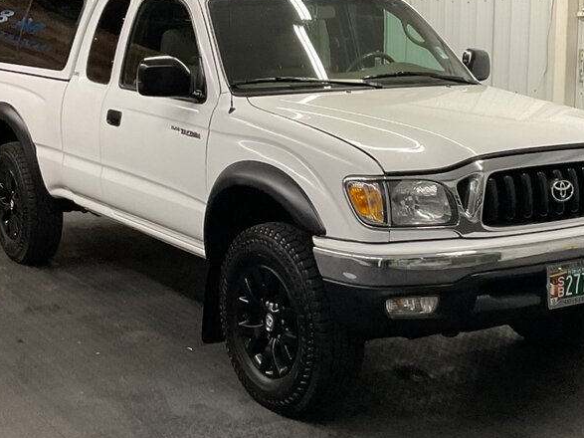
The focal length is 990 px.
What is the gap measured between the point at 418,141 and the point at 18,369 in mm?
2166

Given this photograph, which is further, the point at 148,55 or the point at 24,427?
the point at 148,55

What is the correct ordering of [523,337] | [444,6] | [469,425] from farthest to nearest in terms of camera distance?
[444,6]
[523,337]
[469,425]

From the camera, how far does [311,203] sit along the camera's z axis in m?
3.64

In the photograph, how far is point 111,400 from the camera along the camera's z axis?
164 inches

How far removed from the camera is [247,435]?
12.4 feet

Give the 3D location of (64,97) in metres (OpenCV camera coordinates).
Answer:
(-1.28, -0.69, 5.57)

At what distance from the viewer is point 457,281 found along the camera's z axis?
341 cm

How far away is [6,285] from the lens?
5910mm

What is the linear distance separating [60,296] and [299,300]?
2.45m

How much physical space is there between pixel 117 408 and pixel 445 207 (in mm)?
1600

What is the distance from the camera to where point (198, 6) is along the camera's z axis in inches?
183

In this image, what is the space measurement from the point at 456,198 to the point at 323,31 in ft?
5.17

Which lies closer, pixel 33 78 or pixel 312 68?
pixel 312 68

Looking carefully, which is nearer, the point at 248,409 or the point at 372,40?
the point at 248,409

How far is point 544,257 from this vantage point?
3.56 meters

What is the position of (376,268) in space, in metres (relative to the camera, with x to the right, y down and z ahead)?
(0.29, 0.17, 3.40)

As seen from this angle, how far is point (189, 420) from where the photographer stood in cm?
394

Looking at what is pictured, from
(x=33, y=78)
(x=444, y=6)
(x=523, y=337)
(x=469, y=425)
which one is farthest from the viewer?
(x=444, y=6)

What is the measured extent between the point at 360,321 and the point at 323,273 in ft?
0.73

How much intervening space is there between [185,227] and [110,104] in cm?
95

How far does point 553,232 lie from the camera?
11.9 ft

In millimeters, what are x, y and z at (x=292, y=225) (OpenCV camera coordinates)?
(0, 25, 3821)
